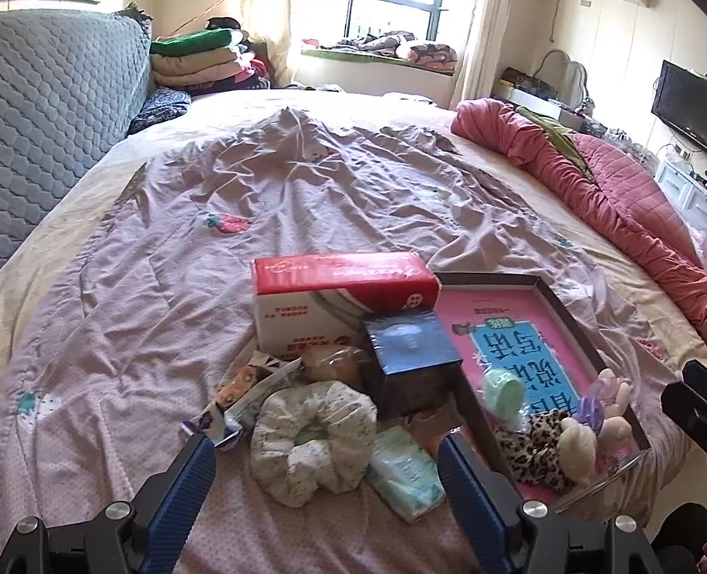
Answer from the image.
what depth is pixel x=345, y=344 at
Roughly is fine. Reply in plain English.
Its depth is about 34 cm.
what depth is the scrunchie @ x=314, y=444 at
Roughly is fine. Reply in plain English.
Its depth is about 23 cm.
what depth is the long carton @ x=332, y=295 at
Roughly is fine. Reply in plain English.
Its depth is about 31 cm.
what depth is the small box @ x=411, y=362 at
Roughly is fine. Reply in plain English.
Its depth is about 28 cm.
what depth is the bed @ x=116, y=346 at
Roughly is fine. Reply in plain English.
Its depth is about 31 cm.
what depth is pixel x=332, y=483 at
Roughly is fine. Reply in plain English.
Its depth is about 23 cm.
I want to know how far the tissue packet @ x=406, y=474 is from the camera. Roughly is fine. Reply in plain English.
Around 23 cm.
